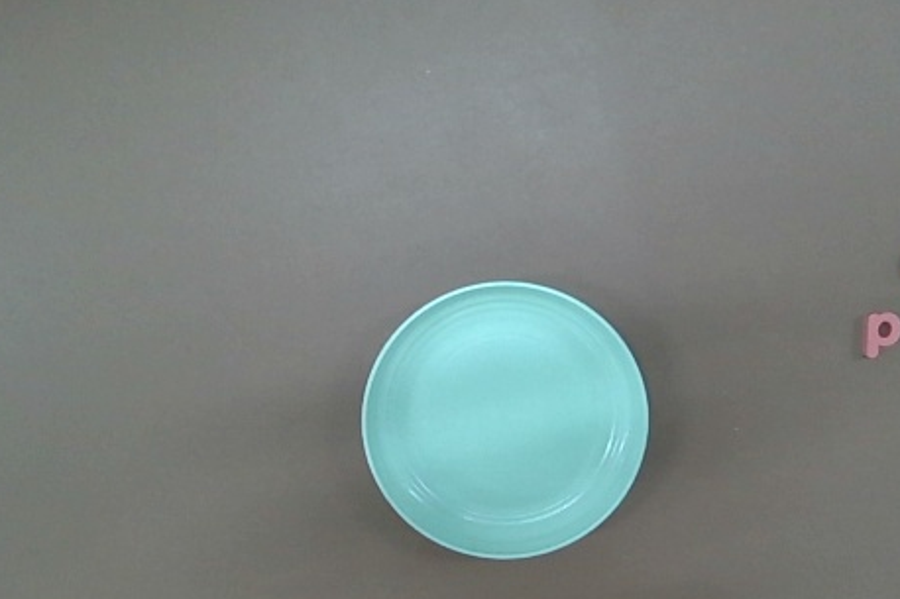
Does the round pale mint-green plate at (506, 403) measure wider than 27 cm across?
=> No.
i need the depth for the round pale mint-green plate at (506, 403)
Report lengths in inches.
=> 21.5
